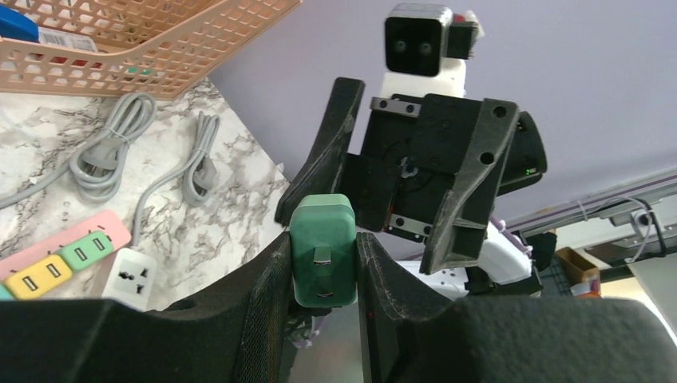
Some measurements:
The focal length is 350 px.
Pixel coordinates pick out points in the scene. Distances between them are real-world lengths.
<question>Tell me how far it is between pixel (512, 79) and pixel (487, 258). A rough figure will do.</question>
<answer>Just about 14 in.</answer>
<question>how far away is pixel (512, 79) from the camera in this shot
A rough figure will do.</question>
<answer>Close to 24 in.</answer>
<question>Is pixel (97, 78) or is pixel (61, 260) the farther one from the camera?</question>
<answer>Pixel (97, 78) is more distant.</answer>
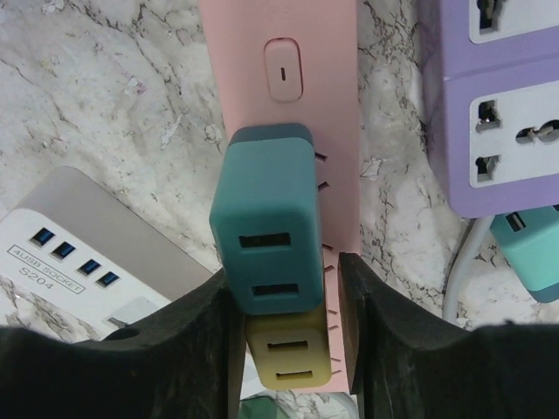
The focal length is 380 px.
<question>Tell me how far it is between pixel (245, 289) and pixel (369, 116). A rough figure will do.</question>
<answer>Just about 3 in.</answer>
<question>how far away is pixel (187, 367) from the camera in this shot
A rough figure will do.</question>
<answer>Close to 3 in.</answer>
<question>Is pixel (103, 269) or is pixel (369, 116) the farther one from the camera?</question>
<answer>Pixel (103, 269) is more distant.</answer>
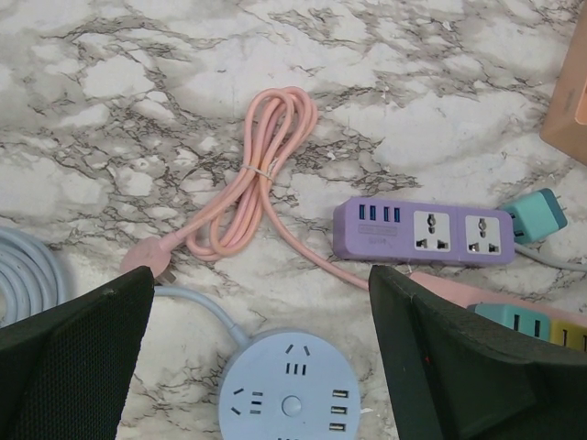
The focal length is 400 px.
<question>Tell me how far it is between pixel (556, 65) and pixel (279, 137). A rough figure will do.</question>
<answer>Just about 13 in.</answer>
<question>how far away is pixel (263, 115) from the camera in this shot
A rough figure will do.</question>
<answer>Close to 14 in.</answer>
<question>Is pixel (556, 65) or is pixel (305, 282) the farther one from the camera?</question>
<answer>Pixel (556, 65) is more distant.</answer>
